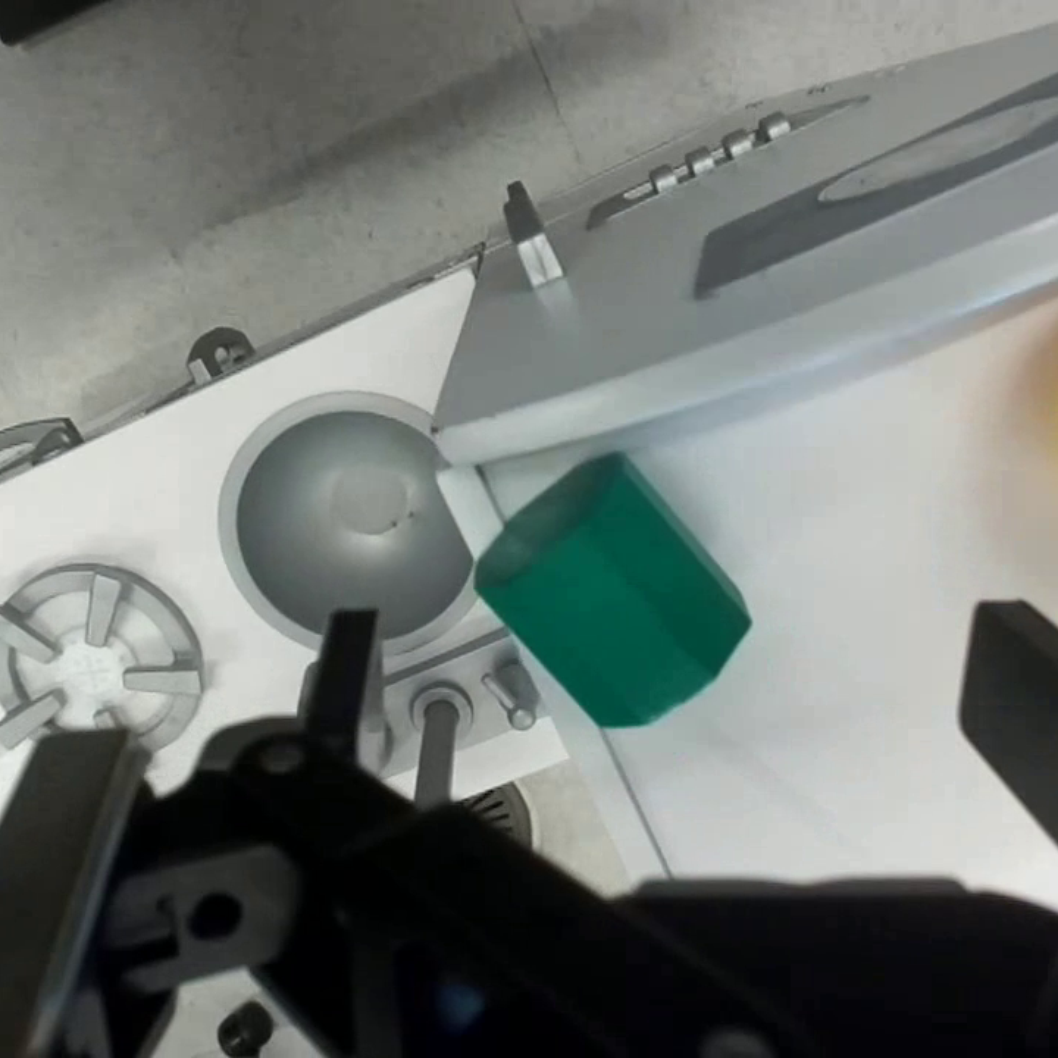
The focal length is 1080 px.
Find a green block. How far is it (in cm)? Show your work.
Location: (610, 597)
Edges: (532, 500), (695, 695)
Size in pixels = √((695 - 532)² + (695 - 500)²) = 254 px
Real size ≈ 5.0 cm
Depth = focal length × real size / size in pixels = 1080 × 5.0 / 254 = 21.3 cm
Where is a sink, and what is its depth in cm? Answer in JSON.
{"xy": [347, 515], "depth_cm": 65.3}
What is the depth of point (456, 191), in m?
1.00
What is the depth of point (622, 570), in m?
0.20
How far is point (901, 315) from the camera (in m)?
0.17
